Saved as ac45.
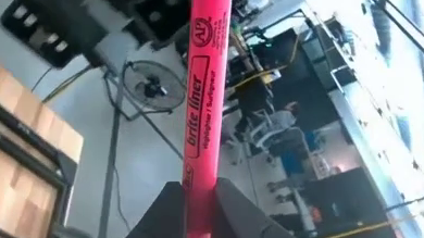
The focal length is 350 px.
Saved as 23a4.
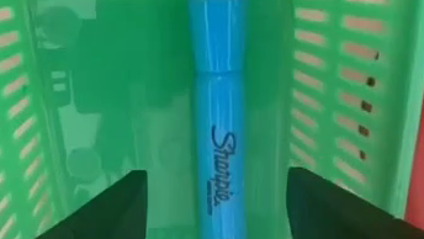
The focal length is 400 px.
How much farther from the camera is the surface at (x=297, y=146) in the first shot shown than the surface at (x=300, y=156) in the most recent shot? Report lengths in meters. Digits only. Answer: 5.26
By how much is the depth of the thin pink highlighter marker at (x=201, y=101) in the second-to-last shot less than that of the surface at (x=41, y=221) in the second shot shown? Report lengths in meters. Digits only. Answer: 0.04
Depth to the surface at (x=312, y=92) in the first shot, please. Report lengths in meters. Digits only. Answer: 5.27
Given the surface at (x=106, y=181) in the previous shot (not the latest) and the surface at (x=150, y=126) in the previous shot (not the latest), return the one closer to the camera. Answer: surface at (x=106, y=181) in the previous shot (not the latest)
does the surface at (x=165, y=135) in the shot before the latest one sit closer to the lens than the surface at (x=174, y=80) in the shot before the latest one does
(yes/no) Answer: no
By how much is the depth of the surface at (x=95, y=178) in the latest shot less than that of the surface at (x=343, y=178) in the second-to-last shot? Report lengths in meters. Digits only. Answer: 2.93
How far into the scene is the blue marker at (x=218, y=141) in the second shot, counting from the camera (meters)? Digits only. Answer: 0.13
